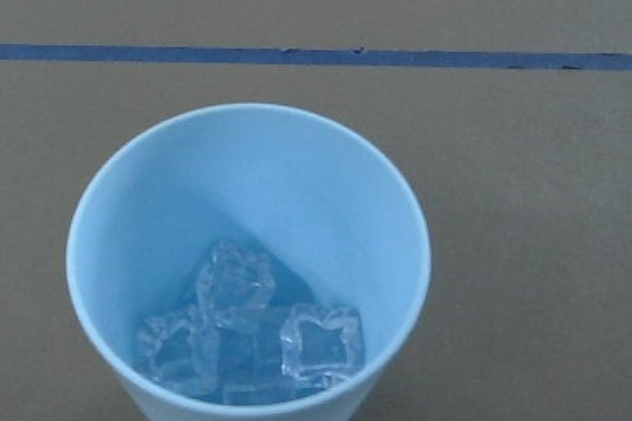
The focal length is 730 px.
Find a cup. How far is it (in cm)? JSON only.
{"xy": [279, 178], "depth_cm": 19.3}
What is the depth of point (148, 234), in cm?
18.9
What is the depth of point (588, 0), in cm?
33.4
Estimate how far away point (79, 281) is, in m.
0.150
